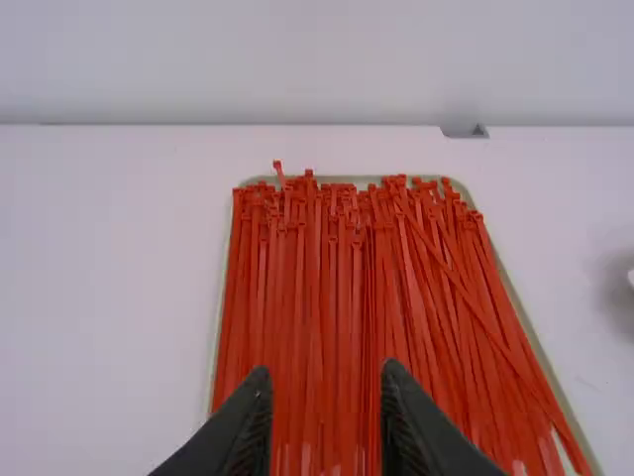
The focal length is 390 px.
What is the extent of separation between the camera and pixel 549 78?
54.1 cm

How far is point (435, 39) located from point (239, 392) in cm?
52.9

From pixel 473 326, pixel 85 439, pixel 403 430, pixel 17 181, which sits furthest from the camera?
pixel 17 181

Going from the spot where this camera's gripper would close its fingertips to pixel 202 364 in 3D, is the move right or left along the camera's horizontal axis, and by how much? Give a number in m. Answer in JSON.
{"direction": "left", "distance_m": 0.095}

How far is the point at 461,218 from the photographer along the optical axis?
400mm

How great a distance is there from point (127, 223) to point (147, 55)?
229mm

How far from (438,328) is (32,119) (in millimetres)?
582

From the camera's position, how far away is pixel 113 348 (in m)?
0.301

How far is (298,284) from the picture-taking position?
1.110 feet

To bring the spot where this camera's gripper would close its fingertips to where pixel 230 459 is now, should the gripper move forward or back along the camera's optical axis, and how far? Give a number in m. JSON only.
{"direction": "back", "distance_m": 0.039}

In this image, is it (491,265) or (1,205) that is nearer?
(491,265)

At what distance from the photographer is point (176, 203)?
1.364 ft

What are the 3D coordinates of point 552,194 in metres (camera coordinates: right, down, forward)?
(0.274, -0.057, 0.464)

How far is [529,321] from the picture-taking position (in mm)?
333

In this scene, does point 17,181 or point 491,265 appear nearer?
point 491,265

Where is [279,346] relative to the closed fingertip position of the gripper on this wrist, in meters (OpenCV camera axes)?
(-0.036, 0.047, 0.206)

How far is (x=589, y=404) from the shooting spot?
0.958 ft

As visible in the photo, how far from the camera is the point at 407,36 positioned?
0.485m

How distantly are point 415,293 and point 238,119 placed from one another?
36.3cm

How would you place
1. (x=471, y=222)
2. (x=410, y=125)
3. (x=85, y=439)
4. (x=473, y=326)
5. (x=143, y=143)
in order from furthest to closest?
(x=410, y=125) > (x=143, y=143) > (x=471, y=222) > (x=473, y=326) > (x=85, y=439)

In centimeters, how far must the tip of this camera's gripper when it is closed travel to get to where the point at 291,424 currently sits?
19.4

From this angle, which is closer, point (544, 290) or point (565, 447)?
point (565, 447)

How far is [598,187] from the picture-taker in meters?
0.478

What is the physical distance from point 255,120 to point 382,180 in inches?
8.67

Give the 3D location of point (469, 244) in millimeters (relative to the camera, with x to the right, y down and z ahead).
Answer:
(142, 3, 382)

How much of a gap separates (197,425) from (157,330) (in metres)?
0.088

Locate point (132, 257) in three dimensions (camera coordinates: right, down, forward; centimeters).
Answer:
(-18.2, 1.5, 36.3)
